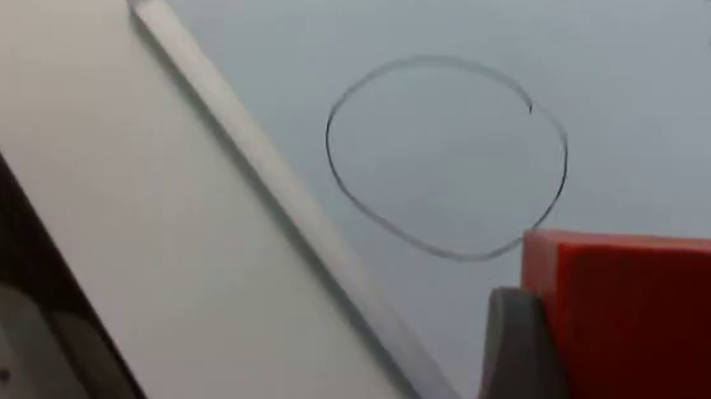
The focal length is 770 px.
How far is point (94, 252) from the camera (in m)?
0.41
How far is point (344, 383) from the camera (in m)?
0.39
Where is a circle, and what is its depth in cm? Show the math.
Pixel: (425, 67)
Opposite edges: (380, 225), (513, 80)
Apparent size = sqrt((513 - 380)**2 + (225 - 80)**2) = 197 px
True size ~ 11.8 cm
Distance from the camera = focal length * true size / apparent size = 770 * 11.8 / 197 = 46.1 cm
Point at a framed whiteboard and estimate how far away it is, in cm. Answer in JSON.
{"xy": [522, 20], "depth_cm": 47.4}
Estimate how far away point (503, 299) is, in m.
0.11
